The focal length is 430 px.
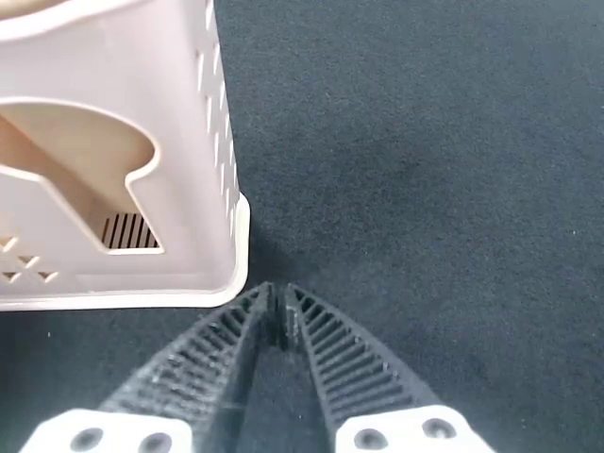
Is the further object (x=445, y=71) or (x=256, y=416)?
(x=445, y=71)

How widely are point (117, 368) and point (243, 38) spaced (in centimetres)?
21.8

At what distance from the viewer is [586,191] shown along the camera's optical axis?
0.234 metres

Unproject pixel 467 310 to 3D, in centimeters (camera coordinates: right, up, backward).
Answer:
(7.9, -4.2, -19.9)

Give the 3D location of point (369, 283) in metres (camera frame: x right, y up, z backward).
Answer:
(0.035, -0.030, -0.205)

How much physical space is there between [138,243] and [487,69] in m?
0.242

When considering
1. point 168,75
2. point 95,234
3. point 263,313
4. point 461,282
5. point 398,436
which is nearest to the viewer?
point 398,436

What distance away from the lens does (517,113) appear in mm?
261

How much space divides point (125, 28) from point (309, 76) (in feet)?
0.656

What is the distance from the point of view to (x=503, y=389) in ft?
0.600

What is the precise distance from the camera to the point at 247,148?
244 millimetres

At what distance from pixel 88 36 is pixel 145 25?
1.1 centimetres

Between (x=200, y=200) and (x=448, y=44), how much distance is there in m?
0.232

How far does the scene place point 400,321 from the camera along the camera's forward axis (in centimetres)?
19.6

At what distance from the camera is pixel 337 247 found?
8.43 inches

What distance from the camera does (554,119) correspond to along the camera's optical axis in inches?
10.20

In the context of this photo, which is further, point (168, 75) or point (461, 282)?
point (461, 282)

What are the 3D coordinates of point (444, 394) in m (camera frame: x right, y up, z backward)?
(0.062, -0.073, -0.181)

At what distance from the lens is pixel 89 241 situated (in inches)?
5.85

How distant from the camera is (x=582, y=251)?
8.50 inches

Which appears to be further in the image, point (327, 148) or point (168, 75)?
point (327, 148)

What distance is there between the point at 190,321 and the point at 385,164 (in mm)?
133

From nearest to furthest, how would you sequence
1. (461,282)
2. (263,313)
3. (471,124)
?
(263,313), (461,282), (471,124)
